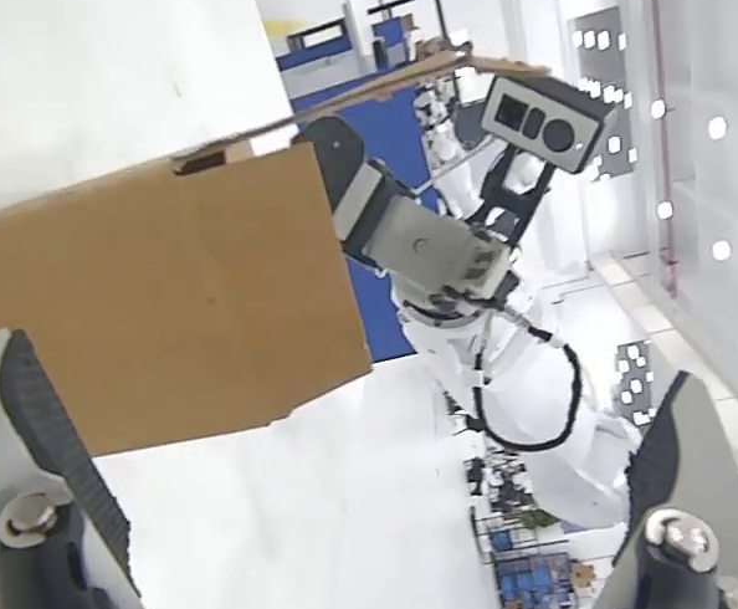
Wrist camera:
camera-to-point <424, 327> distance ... 360 mm
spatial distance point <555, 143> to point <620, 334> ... 7595 mm
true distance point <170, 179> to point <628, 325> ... 7833 mm
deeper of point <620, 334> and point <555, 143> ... point <620, 334>
